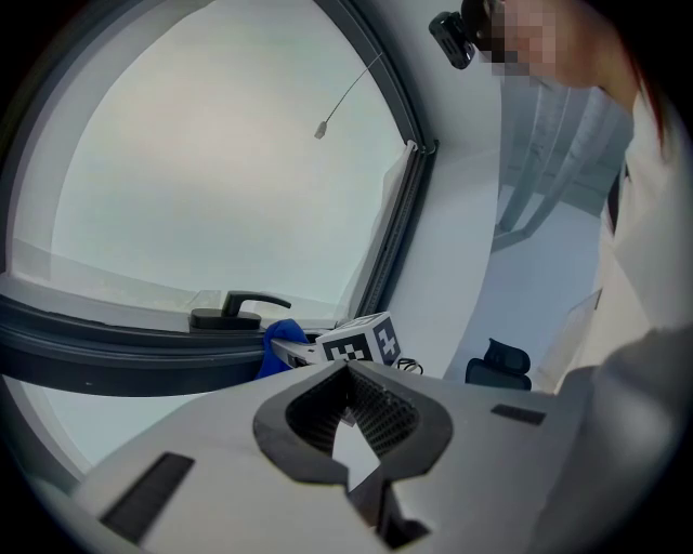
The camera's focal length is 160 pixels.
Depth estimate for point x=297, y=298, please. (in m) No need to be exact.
Around 0.37 m
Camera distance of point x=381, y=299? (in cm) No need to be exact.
Around 54 cm
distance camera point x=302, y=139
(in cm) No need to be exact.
Around 25 cm
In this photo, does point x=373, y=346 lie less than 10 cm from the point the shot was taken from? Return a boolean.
False
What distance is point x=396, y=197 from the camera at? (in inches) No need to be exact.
Around 21 in
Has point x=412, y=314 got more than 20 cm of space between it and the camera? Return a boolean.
True
